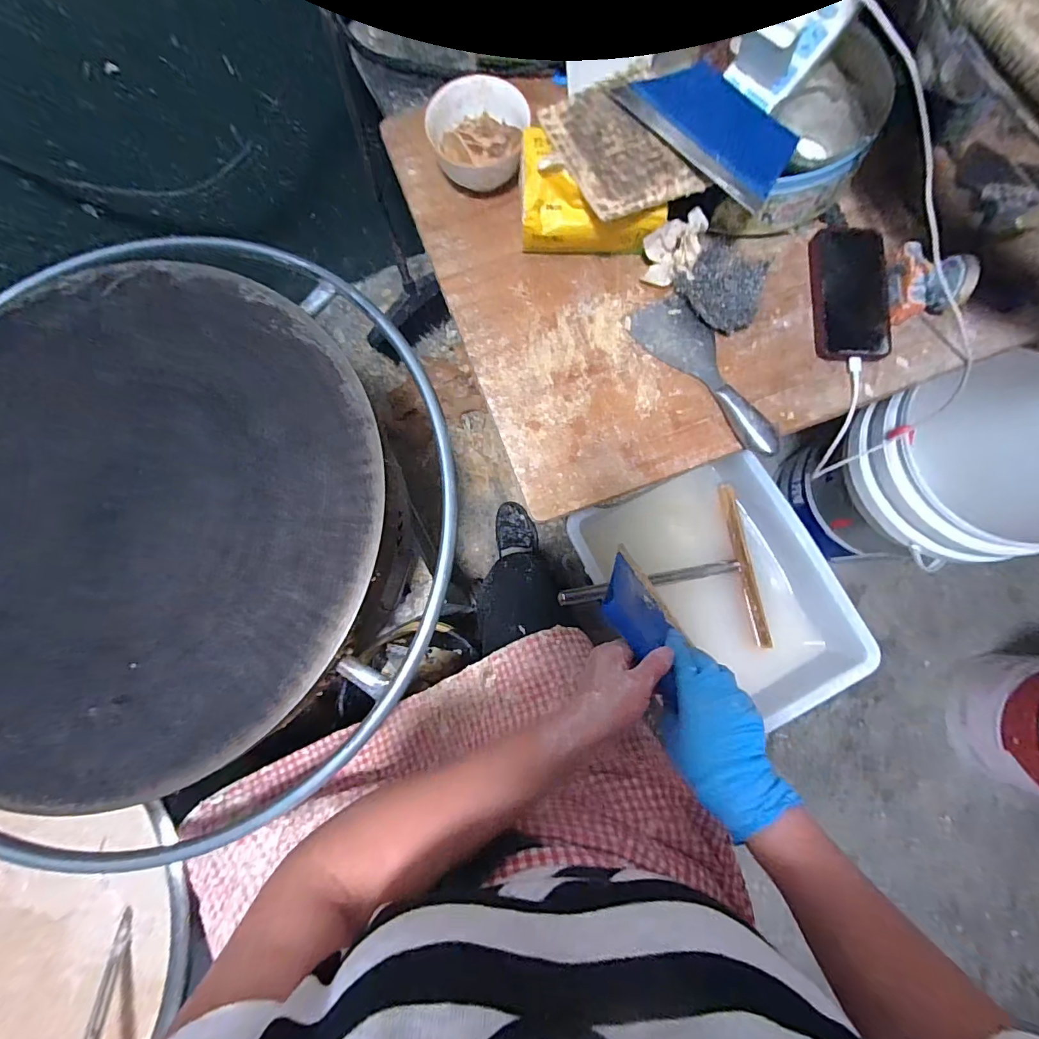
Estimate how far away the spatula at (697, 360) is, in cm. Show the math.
Edges: (637, 309), (779, 451)
Physical size ≈ 22.0 cm
Size in the image = √((779 − 637)² + (451 − 309)²) = 201 px
Focal length ≈ 460 px
Distance from the camera = focal length × physical size ÷ size in the image = 460 × 22.0 ÷ 201 = 50.3 cm
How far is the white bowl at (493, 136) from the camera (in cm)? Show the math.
Edges: (477, 74), (477, 194)
Physical size ≈ 14.0 cm
Size in the image = 194 − 74 = 120 px
Distance from the camera = focal length × physical size ÷ size in the image = 460 × 14.0 ÷ 120 = 53.7 cm
